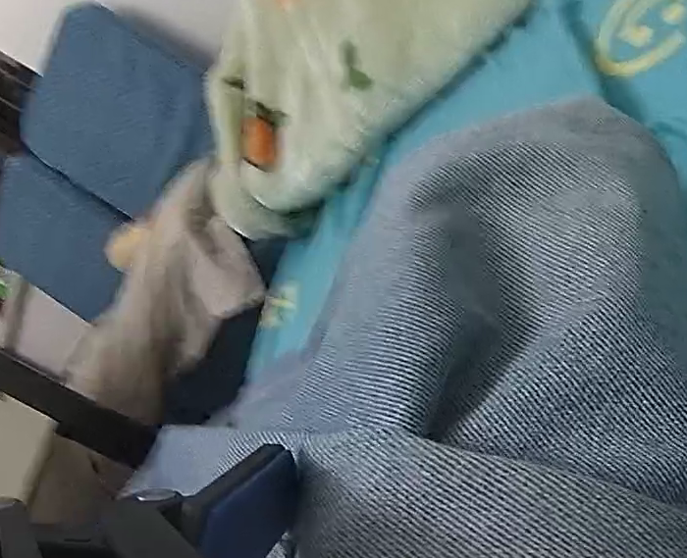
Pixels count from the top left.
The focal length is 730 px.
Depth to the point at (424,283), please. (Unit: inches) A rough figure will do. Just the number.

5

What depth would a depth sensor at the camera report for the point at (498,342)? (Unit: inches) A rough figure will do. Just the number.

5

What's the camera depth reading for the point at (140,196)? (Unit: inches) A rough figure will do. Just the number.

52

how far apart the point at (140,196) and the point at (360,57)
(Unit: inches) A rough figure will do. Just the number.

35

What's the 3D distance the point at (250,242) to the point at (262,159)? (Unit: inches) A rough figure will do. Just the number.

12

